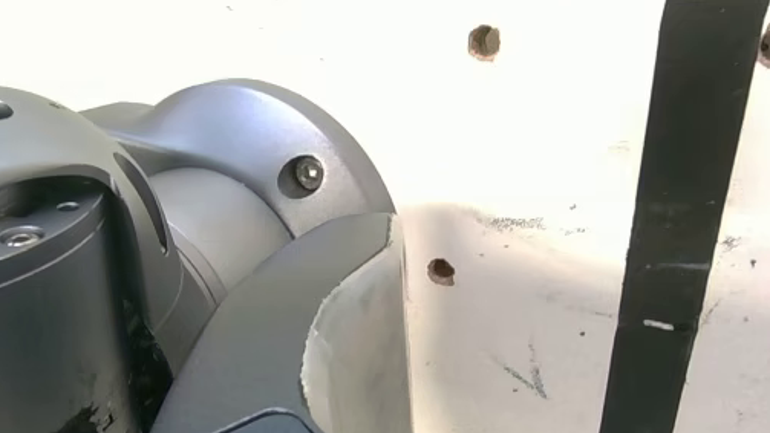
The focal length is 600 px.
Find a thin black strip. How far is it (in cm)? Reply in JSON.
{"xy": [711, 31], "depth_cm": 13.0}
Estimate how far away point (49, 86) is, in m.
0.220
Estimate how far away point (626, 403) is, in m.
0.178
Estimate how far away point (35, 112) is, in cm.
10.4
